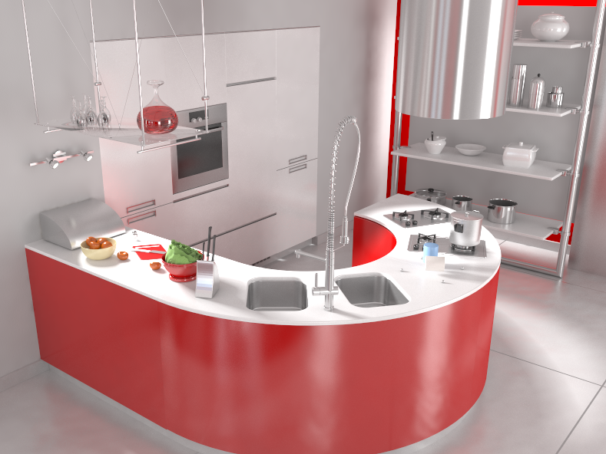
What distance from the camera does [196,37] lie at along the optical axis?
4.85m

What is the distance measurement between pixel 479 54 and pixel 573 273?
3.01 meters

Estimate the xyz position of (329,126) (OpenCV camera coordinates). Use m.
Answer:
(0.24, -0.93, 6.39)

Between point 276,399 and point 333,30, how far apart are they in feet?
12.7

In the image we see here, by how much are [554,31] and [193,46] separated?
9.17ft

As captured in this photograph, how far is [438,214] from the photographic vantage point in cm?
464

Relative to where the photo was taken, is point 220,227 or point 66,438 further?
point 220,227

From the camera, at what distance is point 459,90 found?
3.79m

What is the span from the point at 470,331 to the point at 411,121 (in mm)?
3553

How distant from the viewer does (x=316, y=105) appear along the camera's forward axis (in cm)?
616

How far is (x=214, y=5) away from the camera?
16.2 ft

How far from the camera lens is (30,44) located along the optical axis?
3.85 meters

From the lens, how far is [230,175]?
17.8 ft

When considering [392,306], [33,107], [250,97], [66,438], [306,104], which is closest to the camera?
[392,306]

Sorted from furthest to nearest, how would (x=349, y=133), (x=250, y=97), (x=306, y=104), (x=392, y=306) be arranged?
(x=349, y=133)
(x=306, y=104)
(x=250, y=97)
(x=392, y=306)

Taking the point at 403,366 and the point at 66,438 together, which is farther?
the point at 66,438

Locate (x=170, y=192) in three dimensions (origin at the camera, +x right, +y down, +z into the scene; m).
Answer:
(-0.96, -0.25, 4.95)

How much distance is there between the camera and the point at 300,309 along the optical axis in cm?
369

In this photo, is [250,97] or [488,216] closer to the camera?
[250,97]

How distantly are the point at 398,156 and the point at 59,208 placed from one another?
11.4 ft

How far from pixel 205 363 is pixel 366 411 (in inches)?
32.9

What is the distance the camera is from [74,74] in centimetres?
411

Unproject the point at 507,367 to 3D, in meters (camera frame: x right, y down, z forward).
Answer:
(1.34, 0.93, 4.50)
